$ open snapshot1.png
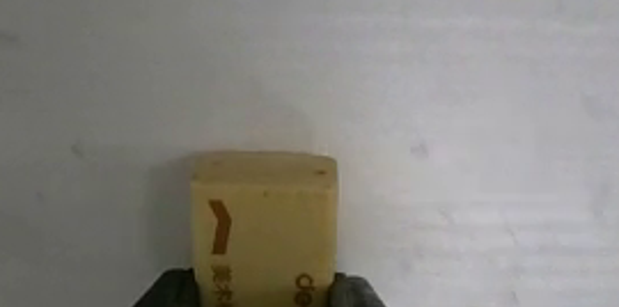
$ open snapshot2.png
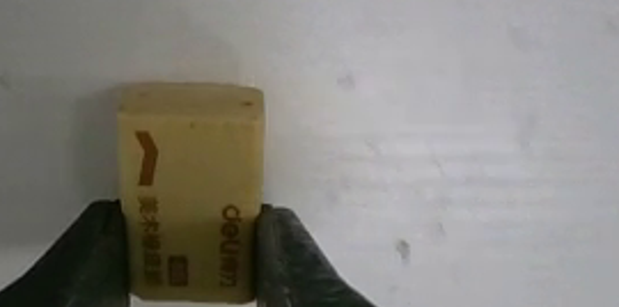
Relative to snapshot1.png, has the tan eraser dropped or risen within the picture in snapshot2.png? risen
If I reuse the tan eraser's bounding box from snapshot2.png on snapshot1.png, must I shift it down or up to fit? down
